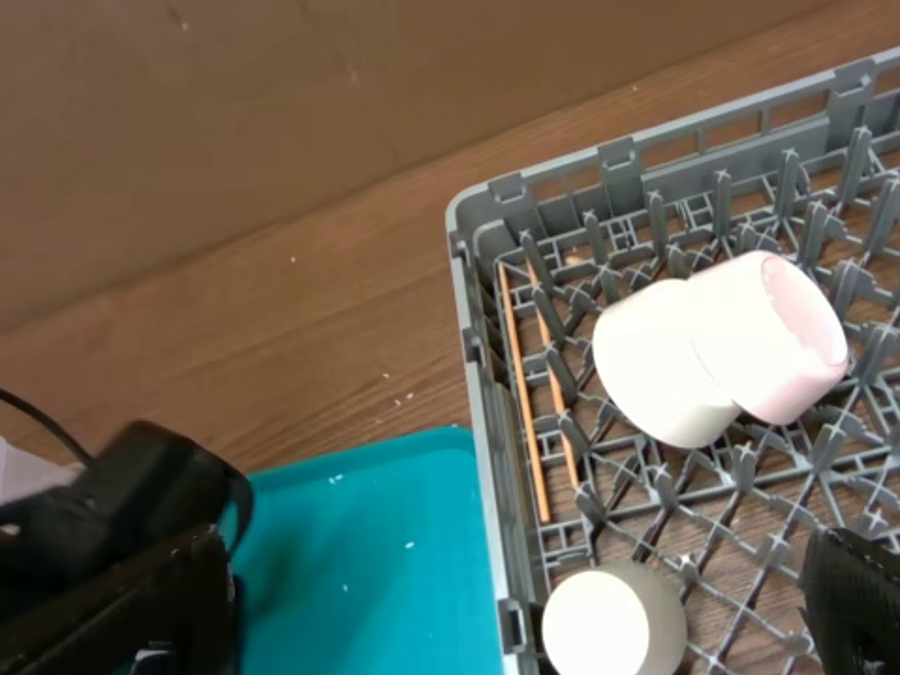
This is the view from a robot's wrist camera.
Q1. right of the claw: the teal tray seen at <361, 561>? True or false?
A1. False.

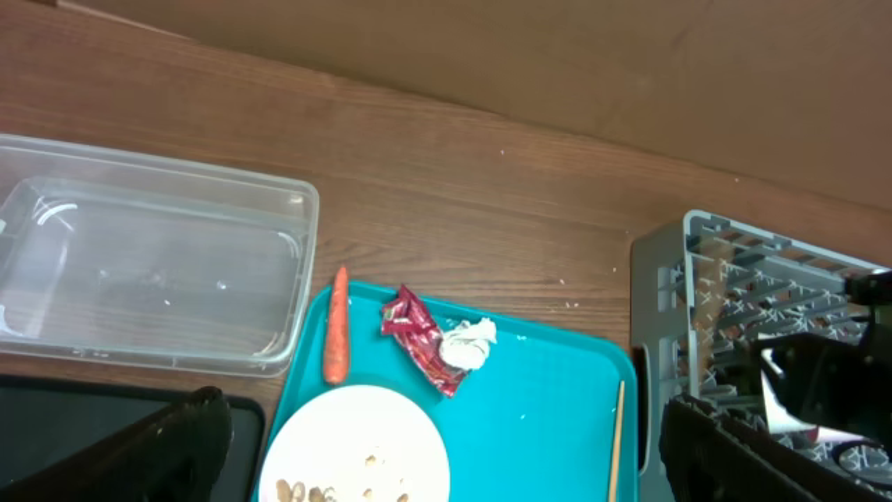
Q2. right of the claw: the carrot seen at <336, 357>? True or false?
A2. False.

